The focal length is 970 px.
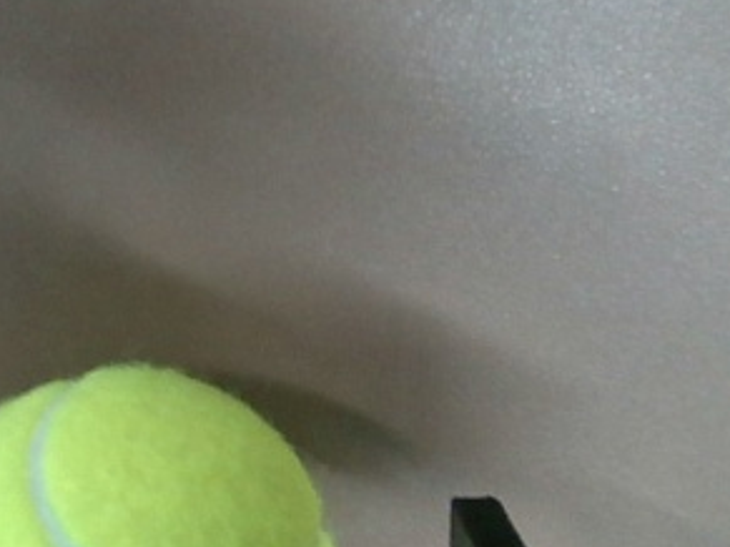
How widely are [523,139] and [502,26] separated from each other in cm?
1.9

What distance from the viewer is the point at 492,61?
0.161 m

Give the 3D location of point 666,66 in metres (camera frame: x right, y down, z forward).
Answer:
(0.049, -0.034, 0.163)

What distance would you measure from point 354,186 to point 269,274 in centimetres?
2.1

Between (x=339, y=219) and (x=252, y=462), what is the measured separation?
0.047 metres

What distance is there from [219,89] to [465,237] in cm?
4.9

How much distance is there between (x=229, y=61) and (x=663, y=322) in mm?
87

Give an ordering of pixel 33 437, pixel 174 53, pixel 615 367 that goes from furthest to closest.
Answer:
pixel 615 367 > pixel 174 53 > pixel 33 437

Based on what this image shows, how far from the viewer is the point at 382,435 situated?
0.179 metres

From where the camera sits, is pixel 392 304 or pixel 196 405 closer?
pixel 196 405

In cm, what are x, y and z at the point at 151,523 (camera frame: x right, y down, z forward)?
(-2.7, 3.1, 12.4)

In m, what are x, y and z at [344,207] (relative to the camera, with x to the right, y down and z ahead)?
(-0.004, -0.011, 0.166)

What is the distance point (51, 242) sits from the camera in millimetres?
165

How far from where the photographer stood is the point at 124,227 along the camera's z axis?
165 mm

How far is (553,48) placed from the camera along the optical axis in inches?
6.33

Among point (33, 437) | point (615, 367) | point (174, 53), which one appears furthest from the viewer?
point (615, 367)

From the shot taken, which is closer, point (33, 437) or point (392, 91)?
point (33, 437)

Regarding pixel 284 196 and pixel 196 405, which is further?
pixel 284 196

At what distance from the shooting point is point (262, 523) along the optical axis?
13.3cm

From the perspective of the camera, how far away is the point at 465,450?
181mm

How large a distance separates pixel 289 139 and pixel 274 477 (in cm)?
5.6

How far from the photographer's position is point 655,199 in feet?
0.555

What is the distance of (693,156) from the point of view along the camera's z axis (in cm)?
16.7
